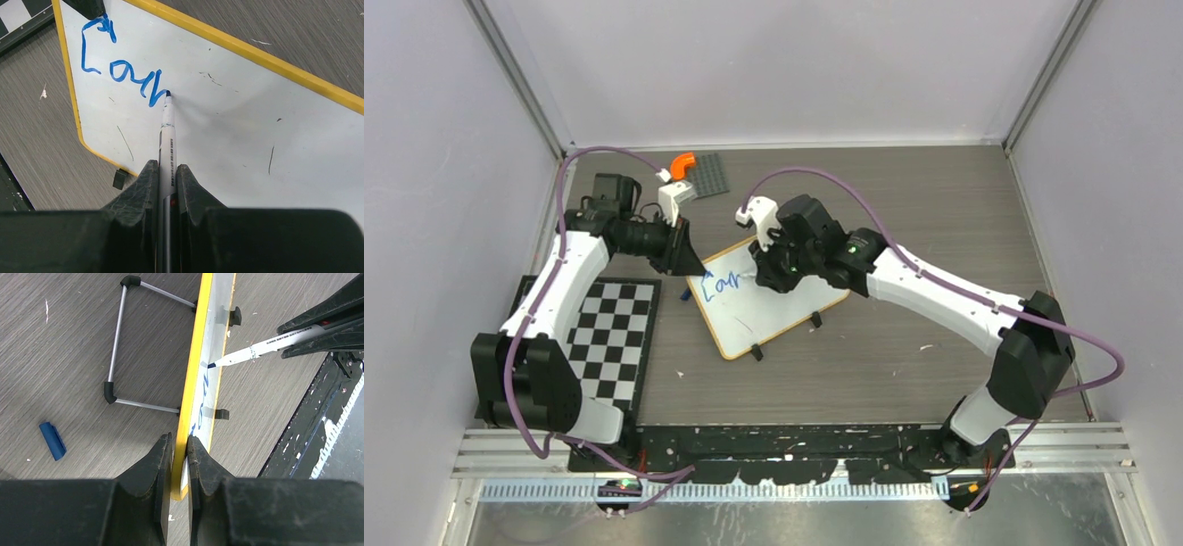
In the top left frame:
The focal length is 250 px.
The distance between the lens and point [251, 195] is twenty-three centimetres.
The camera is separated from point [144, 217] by seven centimetres.
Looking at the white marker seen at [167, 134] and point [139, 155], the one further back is point [139, 155].
